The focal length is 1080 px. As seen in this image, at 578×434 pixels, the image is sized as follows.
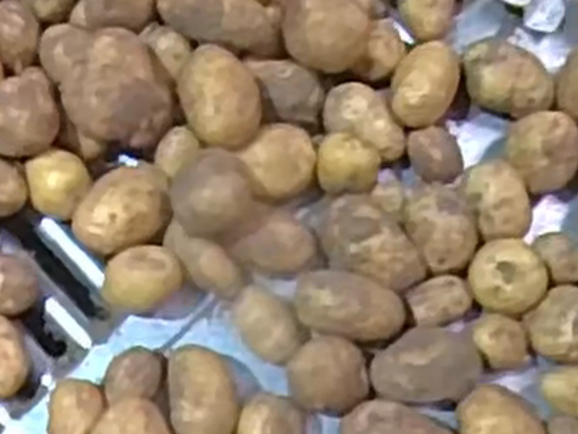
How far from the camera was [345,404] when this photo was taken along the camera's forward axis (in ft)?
1.71

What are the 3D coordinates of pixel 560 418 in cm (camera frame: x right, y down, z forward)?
(13.6, 10.1, 55.0)

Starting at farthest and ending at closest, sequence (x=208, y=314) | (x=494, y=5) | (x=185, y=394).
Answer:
1. (x=494, y=5)
2. (x=208, y=314)
3. (x=185, y=394)

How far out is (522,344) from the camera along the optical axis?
21.69 inches

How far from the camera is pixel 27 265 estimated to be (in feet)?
1.81

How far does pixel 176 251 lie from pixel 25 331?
0.09 m

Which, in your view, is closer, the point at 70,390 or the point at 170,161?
the point at 70,390

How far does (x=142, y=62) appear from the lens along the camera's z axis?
0.55 metres

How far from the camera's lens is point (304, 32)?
572mm

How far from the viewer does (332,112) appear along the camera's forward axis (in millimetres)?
582

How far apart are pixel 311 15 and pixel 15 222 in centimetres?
19.1

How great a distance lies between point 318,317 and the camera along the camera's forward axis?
52.2 centimetres

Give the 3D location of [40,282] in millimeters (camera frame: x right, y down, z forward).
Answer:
(-130, 34, 558)

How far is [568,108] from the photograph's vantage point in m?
0.59

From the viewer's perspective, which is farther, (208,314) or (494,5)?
(494,5)

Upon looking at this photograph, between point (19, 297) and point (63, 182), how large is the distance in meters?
0.06

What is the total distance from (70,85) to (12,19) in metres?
0.06

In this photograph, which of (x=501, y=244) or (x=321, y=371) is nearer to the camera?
(x=321, y=371)

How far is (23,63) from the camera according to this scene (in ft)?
1.89

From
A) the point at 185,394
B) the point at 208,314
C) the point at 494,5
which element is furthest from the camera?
the point at 494,5

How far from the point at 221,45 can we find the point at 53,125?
3.78 inches

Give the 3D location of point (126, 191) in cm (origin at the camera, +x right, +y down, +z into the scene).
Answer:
(-8.1, -1.3, 53.6)

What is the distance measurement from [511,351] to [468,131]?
134mm
